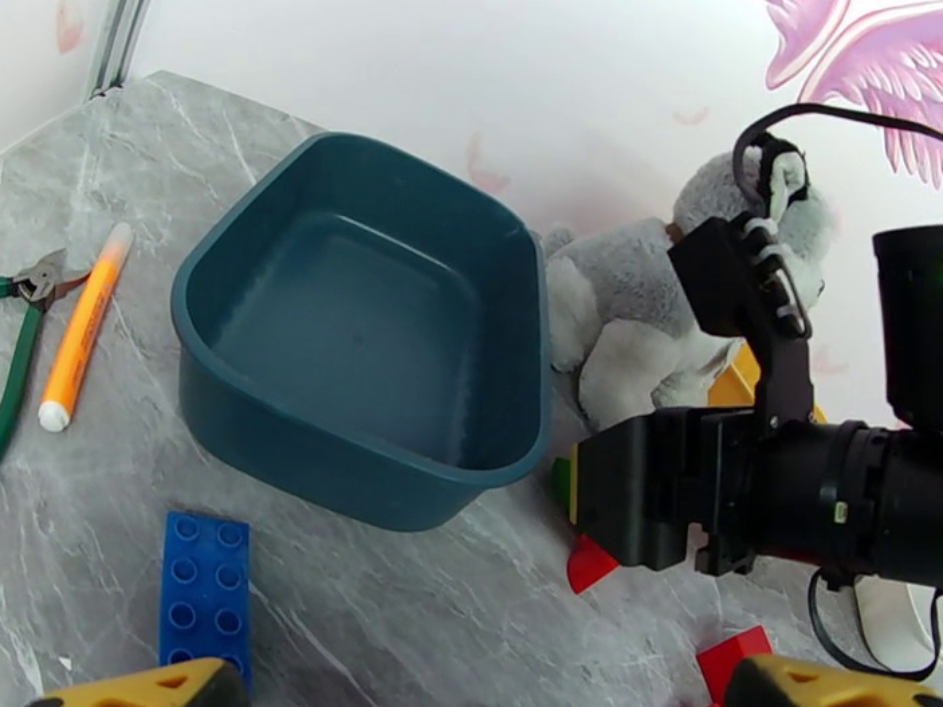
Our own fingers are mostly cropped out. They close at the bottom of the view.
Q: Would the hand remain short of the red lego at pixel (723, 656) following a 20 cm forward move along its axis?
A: No
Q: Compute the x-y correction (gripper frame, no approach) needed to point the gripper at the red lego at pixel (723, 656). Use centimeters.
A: Right: 12.8 cm, down: 15.7 cm
